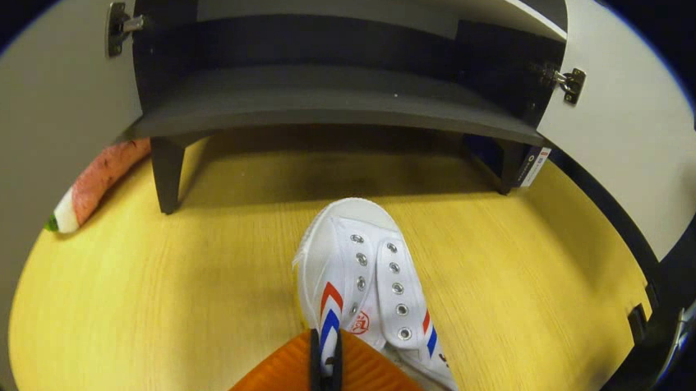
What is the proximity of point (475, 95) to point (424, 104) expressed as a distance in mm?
184

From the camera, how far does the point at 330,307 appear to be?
0.135 metres

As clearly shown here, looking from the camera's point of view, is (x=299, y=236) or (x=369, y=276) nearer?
(x=369, y=276)

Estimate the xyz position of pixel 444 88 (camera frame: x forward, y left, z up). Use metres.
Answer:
(0.337, -0.142, 0.180)

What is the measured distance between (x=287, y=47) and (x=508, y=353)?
533 millimetres

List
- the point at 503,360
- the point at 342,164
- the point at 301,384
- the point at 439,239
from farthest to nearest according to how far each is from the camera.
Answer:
1. the point at 342,164
2. the point at 439,239
3. the point at 503,360
4. the point at 301,384

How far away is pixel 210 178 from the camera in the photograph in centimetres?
29.3

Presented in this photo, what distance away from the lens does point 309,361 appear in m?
0.095

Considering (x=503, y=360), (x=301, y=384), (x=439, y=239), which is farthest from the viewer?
(x=439, y=239)

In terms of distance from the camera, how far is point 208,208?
254 millimetres

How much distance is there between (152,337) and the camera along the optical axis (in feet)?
0.437

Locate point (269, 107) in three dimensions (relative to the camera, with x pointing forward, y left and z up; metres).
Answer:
(0.181, 0.056, 0.077)

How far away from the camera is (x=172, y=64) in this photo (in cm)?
22.5

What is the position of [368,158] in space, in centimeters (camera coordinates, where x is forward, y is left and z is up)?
(37.0, -3.0, 5.9)

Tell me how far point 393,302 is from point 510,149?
290mm

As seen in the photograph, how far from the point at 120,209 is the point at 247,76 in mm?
237

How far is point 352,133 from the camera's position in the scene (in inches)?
16.83

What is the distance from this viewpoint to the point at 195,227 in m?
0.231

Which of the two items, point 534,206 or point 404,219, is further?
point 534,206

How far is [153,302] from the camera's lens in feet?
0.516

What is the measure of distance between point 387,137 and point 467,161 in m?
0.146

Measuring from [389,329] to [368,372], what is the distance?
59 mm
